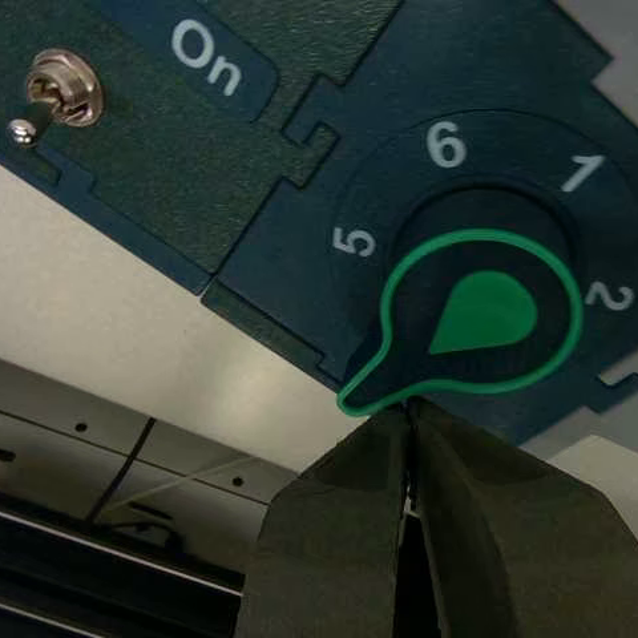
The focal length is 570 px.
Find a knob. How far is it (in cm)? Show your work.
Location: (61, 83)
Opposite edges: (35, 56), (59, 123)
Span in pixels = sqrt((59 - 35)^2 + (123 - 56)^2) = 71 px
Real span ≈ 1.5 cm
Distance from the camera = focal length * real span / span in pixels = 570 * 1.5 / 71 = 12.0 cm
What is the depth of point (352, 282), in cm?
14.4
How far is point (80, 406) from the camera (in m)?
0.494
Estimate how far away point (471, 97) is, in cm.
11.3
